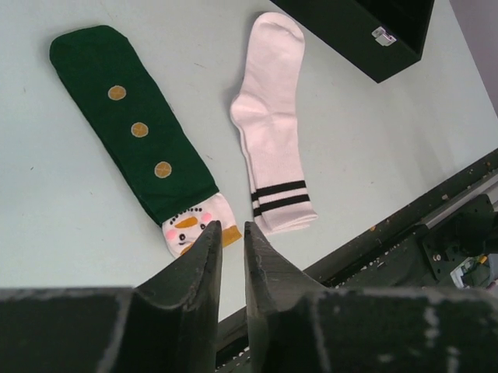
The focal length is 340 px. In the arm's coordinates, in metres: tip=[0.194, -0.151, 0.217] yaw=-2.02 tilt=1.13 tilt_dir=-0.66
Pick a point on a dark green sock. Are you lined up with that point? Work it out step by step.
Dark green sock: pixel (109, 83)
Where the gripper would land, going straight down: (149, 244)
Error right in the image ≈ -0.052 m
Error up in the image ≈ 0.161 m
Image right, in the arm's axes = (cos(yaw), sin(yaw)) = (cos(-2.02), sin(-2.02)) = (-0.434, -0.901)
Image up, in the arm's axes = (-sin(yaw), cos(yaw)) = (0.901, -0.434)
Move = error right × image right + error up × image up = -0.052 × (-0.434, -0.901) + 0.161 × (0.901, -0.434) = (0.168, -0.023) m
Goal = tip + move = (0.194, -0.151) + (0.168, -0.023) = (0.362, -0.174) m
Length of the move = √(0.168² + (-0.023)²) = 0.170 m
Lined up (within 0.02 m)? 0.170 ≥ 0.02, so no
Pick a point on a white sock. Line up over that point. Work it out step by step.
White sock: pixel (262, 110)
Where the gripper would land, going straight down: (149, 244)
Error right in the image ≈ 0.125 m
Error up in the image ≈ 0.164 m
Image right, in the arm's axes = (cos(yaw), sin(yaw)) = (cos(-2.02), sin(-2.02)) = (-0.434, -0.901)
Image up, in the arm's axes = (-sin(yaw), cos(yaw)) = (0.901, -0.434)
Move = error right × image right + error up × image up = 0.125 × (-0.434, -0.901) + 0.164 × (0.901, -0.434) = (0.094, -0.184) m
Goal = tip + move = (0.194, -0.151) + (0.094, -0.184) = (0.288, -0.335) m
Length of the move = √(0.094² + (-0.184)²) = 0.207 m
Lined up before moving (within 0.02 m)? 0.207 ≥ 0.02, so no
